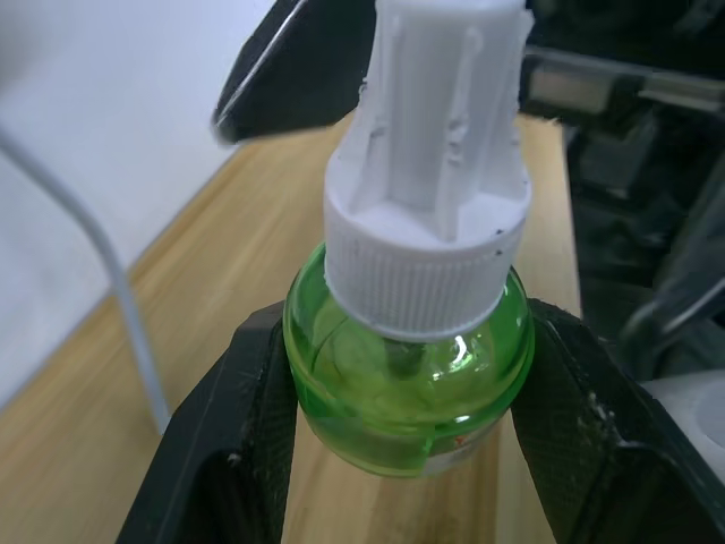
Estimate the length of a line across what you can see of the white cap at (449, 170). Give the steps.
True span ≈ 2.5 cm
Endpoints: (328, 170), (525, 171)
Span in pixels = √((525 - 328)² + (171 - 170)²) = 197 px
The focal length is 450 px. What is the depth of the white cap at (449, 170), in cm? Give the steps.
Depth = focal length × true span / span in pixels = 450 × 2.5 / 197 = 5.7 cm
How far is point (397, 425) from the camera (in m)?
0.066
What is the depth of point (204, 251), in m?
0.275
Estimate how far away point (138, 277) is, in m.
0.254
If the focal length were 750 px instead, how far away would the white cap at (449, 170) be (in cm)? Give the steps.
Depth = focal length × true span / span in pixels = 750 × 2.5 / 197 = 9.5 cm
